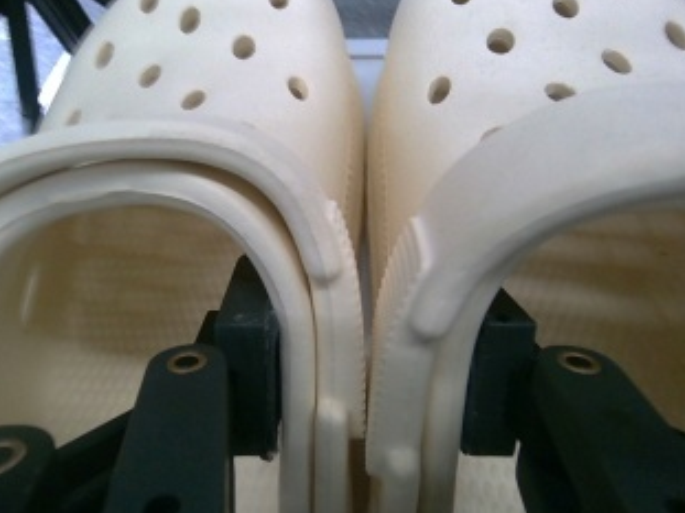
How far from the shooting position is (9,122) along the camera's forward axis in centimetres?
94.4

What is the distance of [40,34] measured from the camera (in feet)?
2.895

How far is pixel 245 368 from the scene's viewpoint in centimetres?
7.5

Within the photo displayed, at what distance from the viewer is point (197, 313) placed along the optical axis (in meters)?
0.161

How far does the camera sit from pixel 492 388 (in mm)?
77
